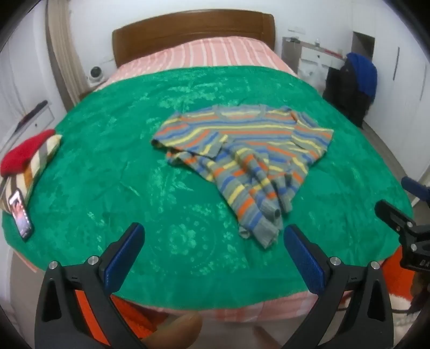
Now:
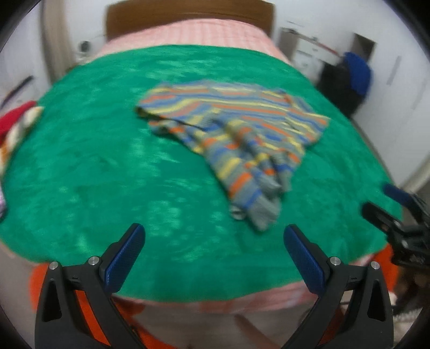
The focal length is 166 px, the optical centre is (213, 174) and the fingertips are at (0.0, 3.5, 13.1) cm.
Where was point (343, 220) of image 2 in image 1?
[348, 232]
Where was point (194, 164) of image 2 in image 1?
[207, 191]
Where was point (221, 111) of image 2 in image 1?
[229, 138]
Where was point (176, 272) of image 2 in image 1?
[192, 284]
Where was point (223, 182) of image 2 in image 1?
[232, 206]
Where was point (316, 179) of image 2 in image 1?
[319, 195]
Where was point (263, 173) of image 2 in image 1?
[265, 197]
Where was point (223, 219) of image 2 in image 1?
[232, 238]
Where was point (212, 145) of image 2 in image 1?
[221, 174]
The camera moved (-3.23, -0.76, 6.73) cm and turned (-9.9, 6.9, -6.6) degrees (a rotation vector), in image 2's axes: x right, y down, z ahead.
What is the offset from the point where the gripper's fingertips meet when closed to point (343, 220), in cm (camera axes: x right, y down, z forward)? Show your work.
Match in image 1: (348, 232)
Lens distortion: too large to triangulate
Depth: about 22.3 cm
Right of the camera: about 23.7 cm
Down from the camera: about 8.3 cm
From the fingertips = (right, down, depth) - fingertips = (23.7, 8.3, 22.3) - (0.0, 3.5, 13.1) = (23.7, 4.8, 9.2) cm
If I closed now, would that point be between the fingertips? no
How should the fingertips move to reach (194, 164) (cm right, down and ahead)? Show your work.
Match in image 1: (207, 191)
Lens distortion: small
Corrected for the turn = (207, 191) rotated by (9.9, -6.9, 6.6) degrees = (187, 160)
Shift in x = 187 - 194 = -7 px, too small to triangulate
Depth: about 25.9 cm
Right of the camera = (x - centre x) * depth / focal length = (194 - 213) * 25.9 / 166 = -3.0 cm
Down from the camera = (y - centre y) * depth / focal length = (164 - 174) * 25.9 / 166 = -1.6 cm
From the fingertips = (right, down, depth) - fingertips = (-3.0, -1.6, 25.9) - (0.0, 3.5, 13.1) = (-3.0, -5.1, 12.8) cm
If I closed now, would that point be between the fingertips? no
